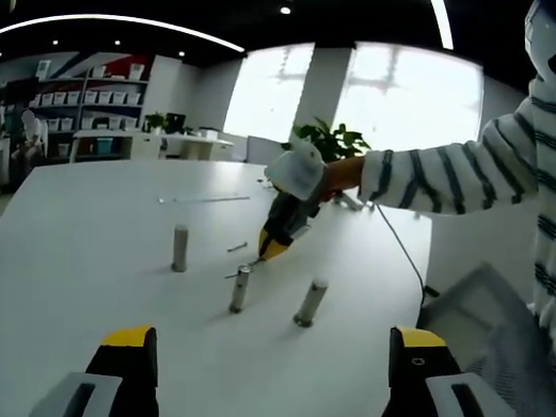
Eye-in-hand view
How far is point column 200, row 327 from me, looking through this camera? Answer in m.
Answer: Approximately 0.210 meters.
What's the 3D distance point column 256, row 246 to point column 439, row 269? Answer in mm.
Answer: Looks like 2408 millimeters.
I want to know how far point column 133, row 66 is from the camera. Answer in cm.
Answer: Depth: 349.7 centimeters.
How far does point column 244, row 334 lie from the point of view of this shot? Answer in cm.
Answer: Estimated at 22.0 centimeters.
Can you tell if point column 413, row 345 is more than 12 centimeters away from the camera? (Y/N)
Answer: N
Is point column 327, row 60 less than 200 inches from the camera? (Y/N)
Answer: Y
